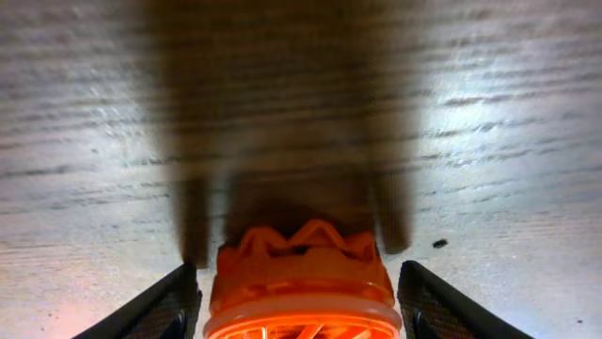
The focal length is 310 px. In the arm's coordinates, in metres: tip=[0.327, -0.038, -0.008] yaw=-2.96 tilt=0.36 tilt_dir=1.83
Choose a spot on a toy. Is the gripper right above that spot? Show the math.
Toy: pixel (301, 274)
Going straight down, the gripper lands at: (299, 267)
Error right in the image ≈ 0.001 m
Error up in the image ≈ 0.028 m (as if seen from straight overhead; perspective puts the point's pixel below the landing spot)
Image right, in the arm's axes = (cos(yaw), sin(yaw)) = (cos(-2.96), sin(-2.96)) = (-0.984, -0.181)
Image up, in the arm's axes = (-sin(yaw), cos(yaw)) = (0.181, -0.984)
Move = error right × image right + error up × image up = 0.001 × (-0.984, -0.181) + 0.028 × (0.181, -0.984) = (0.004, -0.028) m
New position = tip + move = (0.327, -0.038) + (0.004, -0.028) = (0.331, -0.066) m
Distance to move = √(0.004² + (-0.028)²) = 0.028 m
Lined up (within 0.02 m)? 0.028 ≥ 0.02, so no
